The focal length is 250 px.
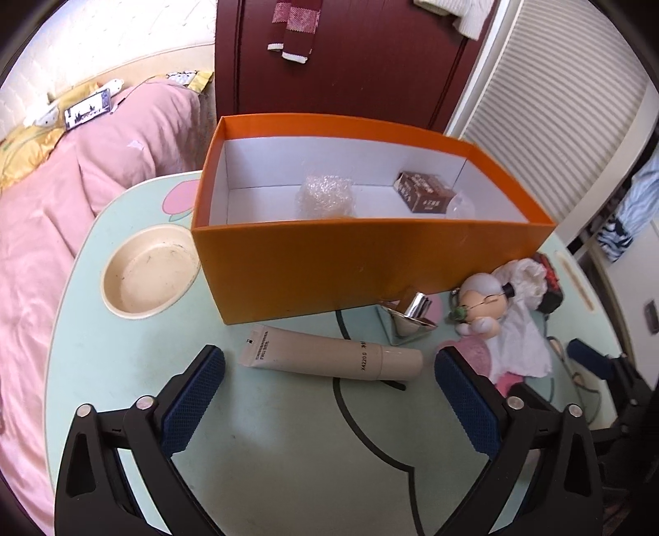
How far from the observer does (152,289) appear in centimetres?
13.9

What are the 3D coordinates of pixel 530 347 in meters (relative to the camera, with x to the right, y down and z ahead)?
(0.143, 0.050, 0.131)

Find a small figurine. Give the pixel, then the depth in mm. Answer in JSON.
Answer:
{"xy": [482, 303], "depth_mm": 127}

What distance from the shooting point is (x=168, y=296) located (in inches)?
5.29

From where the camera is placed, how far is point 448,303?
156 millimetres

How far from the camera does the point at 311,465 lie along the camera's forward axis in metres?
0.089

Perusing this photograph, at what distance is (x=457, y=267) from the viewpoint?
0.133 m

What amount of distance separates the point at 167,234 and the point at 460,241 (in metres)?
0.189

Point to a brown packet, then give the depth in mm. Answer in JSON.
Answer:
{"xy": [424, 192], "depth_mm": 199}

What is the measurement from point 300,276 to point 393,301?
0.229 ft

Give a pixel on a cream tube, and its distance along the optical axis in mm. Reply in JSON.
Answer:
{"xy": [334, 357], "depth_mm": 107}

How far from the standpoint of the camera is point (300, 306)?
0.126 metres

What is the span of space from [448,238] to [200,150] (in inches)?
25.84

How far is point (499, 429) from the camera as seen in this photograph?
5.2 cm

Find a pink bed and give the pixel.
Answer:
(62,206)

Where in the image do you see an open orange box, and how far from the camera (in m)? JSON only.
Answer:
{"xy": [371, 264], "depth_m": 0.109}

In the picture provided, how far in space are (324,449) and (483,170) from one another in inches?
10.22

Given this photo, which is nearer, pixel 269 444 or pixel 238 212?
pixel 269 444

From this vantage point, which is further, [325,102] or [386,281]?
[325,102]

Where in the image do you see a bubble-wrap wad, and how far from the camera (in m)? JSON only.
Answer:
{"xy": [325, 196], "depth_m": 0.160}

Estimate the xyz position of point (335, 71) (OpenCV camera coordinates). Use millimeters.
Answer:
(25, -599, 563)

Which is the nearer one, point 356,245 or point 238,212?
point 356,245

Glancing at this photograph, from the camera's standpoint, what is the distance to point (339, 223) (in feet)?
0.276
